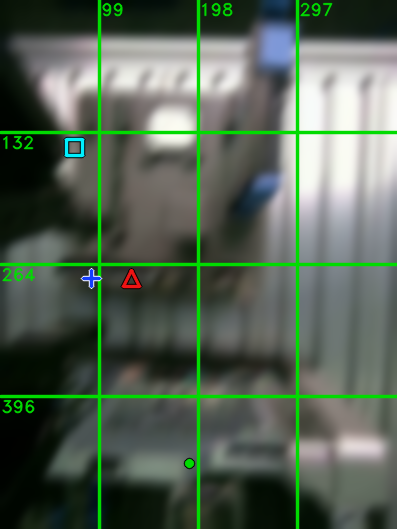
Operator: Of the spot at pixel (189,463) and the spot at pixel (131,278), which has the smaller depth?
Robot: The spot at pixel (189,463)
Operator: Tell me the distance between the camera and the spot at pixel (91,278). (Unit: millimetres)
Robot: 282mm
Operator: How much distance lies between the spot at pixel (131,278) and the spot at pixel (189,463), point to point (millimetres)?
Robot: 146mm
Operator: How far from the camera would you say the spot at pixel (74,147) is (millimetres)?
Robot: 358mm
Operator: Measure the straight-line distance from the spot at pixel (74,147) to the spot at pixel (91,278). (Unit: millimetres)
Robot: 166mm
